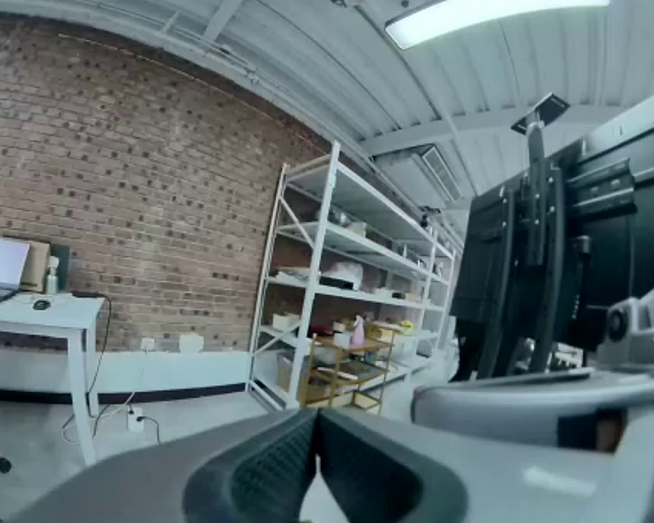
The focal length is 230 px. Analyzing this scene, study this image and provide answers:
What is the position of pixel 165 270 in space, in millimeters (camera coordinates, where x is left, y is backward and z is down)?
(1078, -1364, 37)

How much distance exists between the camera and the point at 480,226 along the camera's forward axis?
111.6 cm

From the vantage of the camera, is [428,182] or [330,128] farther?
[428,182]

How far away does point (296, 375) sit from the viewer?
1.38 meters

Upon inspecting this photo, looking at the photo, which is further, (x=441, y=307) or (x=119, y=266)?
(x=441, y=307)

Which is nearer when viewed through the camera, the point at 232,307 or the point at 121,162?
the point at 121,162

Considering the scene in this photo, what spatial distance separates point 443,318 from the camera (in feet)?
11.69

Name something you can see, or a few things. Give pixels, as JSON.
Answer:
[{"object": "screen", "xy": [583, 261]}]

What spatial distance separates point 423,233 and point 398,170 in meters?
0.83

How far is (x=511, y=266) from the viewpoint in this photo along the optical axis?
0.69 m

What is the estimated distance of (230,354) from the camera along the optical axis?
168.1cm

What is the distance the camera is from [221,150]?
5.216 ft

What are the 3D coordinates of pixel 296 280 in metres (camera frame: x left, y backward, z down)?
(0.214, -1.650, 0.131)

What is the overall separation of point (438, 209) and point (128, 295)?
3980 millimetres

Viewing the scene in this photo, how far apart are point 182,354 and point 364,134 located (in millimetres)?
2953

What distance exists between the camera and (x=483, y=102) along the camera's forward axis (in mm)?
1744

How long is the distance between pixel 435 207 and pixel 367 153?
153.3 centimetres

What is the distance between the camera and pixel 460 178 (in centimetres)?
310.0
